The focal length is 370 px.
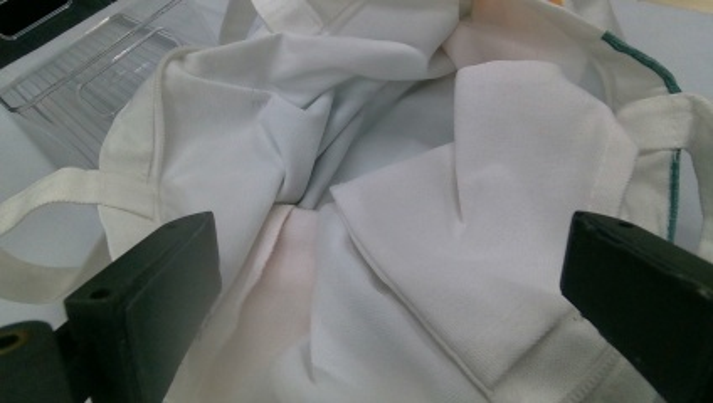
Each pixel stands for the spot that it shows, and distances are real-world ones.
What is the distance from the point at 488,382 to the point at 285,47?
20.6 centimetres

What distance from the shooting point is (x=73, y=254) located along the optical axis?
0.270m

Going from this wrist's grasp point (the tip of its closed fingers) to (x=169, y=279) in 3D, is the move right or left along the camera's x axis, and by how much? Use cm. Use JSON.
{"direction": "left", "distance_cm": 4.5}

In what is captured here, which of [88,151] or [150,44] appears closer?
[88,151]

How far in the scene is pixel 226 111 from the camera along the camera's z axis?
0.213 metres

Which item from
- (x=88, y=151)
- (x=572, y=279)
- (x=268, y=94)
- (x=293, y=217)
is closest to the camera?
(x=572, y=279)

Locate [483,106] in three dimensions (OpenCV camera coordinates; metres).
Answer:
(0.063, -0.047, 0.180)

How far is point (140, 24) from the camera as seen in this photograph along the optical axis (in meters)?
0.440

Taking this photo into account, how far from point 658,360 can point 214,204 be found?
181 millimetres

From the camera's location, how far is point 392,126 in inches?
10.35

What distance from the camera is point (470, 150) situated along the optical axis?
181mm

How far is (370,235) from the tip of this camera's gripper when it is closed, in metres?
0.034

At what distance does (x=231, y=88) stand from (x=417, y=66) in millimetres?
111

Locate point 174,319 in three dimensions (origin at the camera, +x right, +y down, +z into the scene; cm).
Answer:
(-3.6, 2.4, 7.3)

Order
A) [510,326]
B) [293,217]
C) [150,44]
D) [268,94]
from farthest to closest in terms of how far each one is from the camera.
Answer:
[150,44] → [268,94] → [293,217] → [510,326]

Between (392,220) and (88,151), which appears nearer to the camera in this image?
(392,220)

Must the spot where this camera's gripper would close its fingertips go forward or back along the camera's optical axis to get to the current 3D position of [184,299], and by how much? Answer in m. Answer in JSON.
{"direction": "back", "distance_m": 0.036}

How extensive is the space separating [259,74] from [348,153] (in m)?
0.076

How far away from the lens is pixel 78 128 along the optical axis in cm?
35.0

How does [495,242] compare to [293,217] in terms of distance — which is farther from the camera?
[293,217]

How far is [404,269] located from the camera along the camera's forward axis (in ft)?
0.426

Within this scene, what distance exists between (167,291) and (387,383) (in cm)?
7.9

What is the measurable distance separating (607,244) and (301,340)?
112mm

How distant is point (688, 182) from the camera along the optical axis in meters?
0.202

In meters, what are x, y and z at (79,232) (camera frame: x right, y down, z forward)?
(-0.214, 0.025, 0.281)

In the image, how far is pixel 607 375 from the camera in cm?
10.1

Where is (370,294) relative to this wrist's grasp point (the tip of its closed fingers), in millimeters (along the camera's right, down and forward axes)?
(-4, 27, 19)
